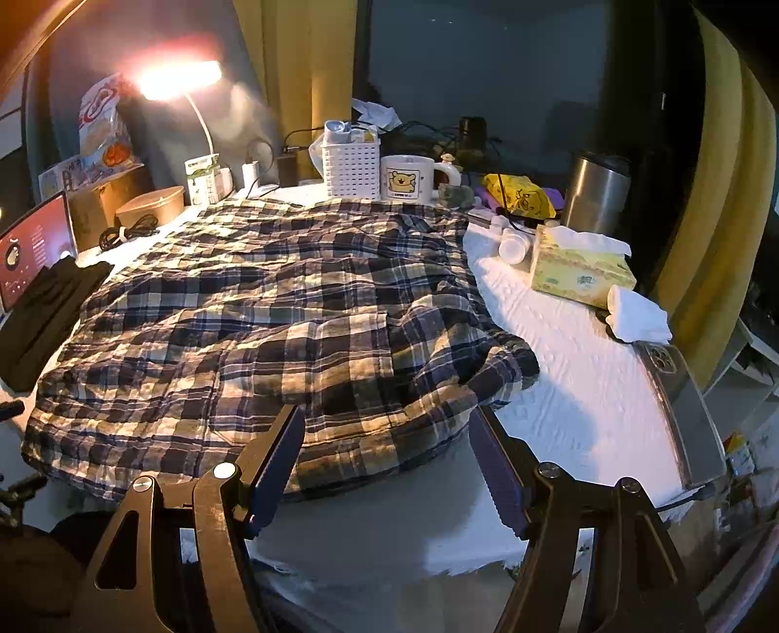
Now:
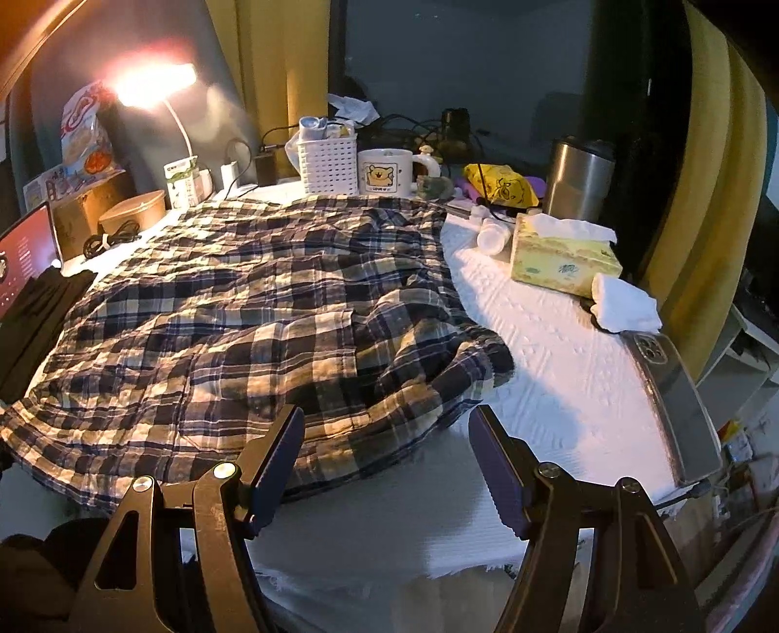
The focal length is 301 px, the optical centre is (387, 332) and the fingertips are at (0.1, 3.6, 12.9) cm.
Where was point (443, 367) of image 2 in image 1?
[476, 369]
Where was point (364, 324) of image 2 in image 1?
[399, 326]
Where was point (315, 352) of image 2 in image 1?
[351, 352]
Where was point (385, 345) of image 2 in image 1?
[420, 347]
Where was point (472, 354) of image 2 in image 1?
[503, 358]
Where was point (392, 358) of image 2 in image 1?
[426, 359]
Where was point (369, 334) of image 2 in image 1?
[405, 336]
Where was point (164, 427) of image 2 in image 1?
[193, 421]
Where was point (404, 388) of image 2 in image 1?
[439, 389]
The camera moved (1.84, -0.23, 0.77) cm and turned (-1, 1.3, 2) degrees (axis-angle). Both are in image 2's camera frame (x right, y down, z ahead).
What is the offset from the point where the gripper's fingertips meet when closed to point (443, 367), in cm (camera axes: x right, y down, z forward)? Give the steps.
Match in image 1: (476, 369)
Lens distortion: too large to triangulate
Depth by eye ≈ 17.9 cm
Right of the camera = (x - centre x) * depth / focal length = (443 - 387) * 17.9 / 301 = 3.3 cm
Down from the camera = (y - centre y) * depth / focal length = (367 - 332) * 17.9 / 301 = 2.1 cm
Offset = (right, down, depth) - fingertips = (3.3, 2.1, 17.9) - (0.1, 3.6, 12.9) = (3.2, -1.5, 5.0) cm
Would the fingertips close on that exact spot? no
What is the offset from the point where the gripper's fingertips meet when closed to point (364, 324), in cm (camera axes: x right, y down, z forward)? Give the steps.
Match in image 1: (399, 326)
Lens distortion: small
Corrected for the turn = (399, 326) rotated by (1, -1.3, -2) degrees = (392, 320)
Parallax in x = 392 - 364 = 28 px
Pixels from centre = 392 - 387 = 5 px
Depth = (focal length * move right - pixels from centre * move ahead) / parallax = (301 * 1.84 - 5 * 0.77) / 28 = (553.84 - 3.85) / 28 = 549.99 / 28 = 19.6 cm
Right of the camera = (x - centre x) * depth / focal length = (364 - 387) * 19.6 / 301 = -1.5 cm
Down from the camera = (y - centre y) * depth / focal length = (324 - 332) * 19.6 / 301 = -0.5 cm
Offset = (right, down, depth) - fingertips = (-1.5, -0.5, 19.6) - (0.1, 3.6, 12.9) = (-1.6, -4.1, 6.7) cm
Would the fingertips close on that exact spot? no
